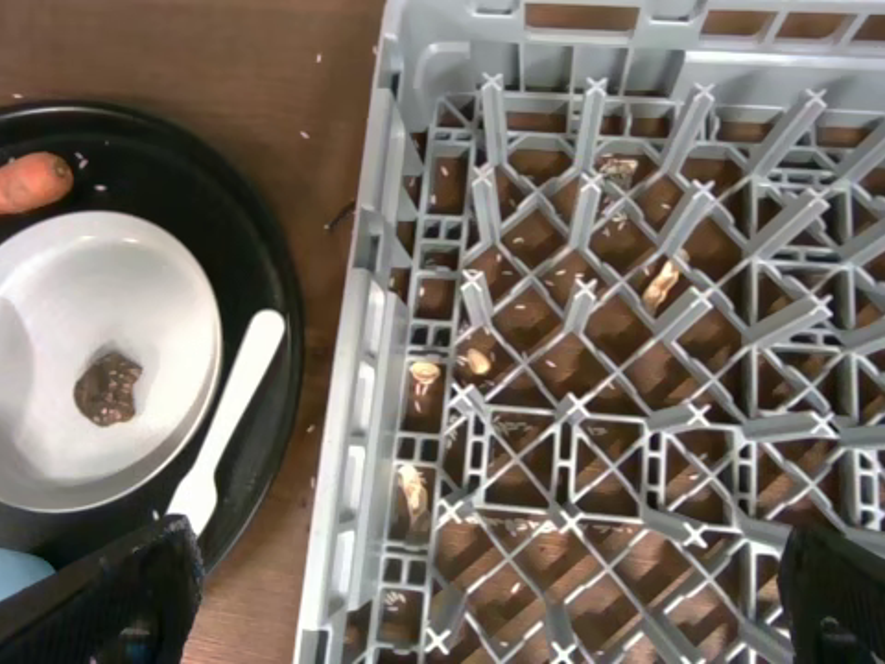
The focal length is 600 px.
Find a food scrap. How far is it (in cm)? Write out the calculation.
Location: (109, 386)
Edge pixels: (89, 420), (132, 362)
Span in pixels = √((132 − 89)² + (420 − 362)²) = 72 px
True span ≈ 4.1 cm
Depth = focal length × true span / span in pixels = 600 × 4.1 / 72 = 34.2 cm
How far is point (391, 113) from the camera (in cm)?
30.9
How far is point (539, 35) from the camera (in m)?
0.351
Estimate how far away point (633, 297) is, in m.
0.358
